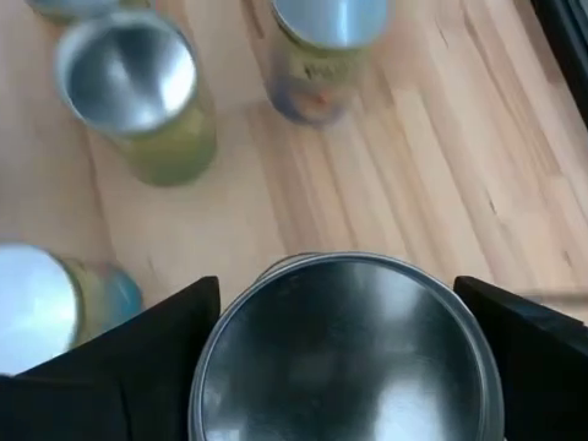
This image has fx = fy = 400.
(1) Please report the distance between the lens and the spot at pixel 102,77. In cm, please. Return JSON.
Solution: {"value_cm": 20.0}
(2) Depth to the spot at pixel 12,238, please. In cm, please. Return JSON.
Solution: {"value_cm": 27.2}
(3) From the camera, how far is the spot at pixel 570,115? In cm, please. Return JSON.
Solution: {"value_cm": 32.9}
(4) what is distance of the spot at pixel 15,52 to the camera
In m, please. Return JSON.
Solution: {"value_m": 0.297}
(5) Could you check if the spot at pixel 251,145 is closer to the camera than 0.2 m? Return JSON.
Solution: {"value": false}
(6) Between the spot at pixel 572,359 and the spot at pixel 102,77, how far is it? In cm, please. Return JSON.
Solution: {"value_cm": 21.8}
